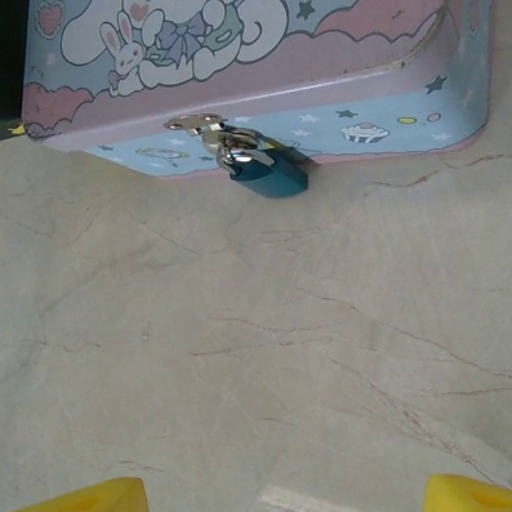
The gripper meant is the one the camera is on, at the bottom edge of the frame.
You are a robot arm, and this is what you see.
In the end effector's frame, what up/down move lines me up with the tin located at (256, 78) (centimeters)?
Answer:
6.8 up
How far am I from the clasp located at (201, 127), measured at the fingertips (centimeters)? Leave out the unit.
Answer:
13.1
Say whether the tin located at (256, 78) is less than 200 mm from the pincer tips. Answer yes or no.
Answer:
Yes.
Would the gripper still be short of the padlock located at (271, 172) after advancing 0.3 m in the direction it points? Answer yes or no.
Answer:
No.
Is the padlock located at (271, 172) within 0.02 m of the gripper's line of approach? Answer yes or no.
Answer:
No.
